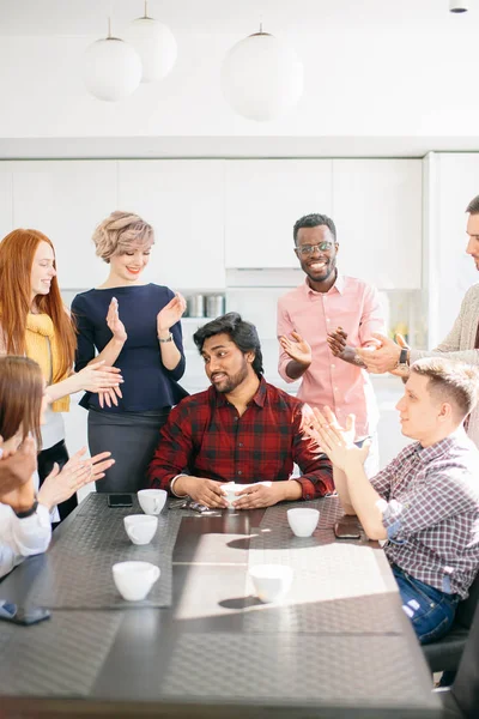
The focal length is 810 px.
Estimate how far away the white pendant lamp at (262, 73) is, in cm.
217.8
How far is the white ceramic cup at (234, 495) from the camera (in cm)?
220.3
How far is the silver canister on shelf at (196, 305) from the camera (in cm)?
548.4
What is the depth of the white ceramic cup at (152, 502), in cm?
212.1
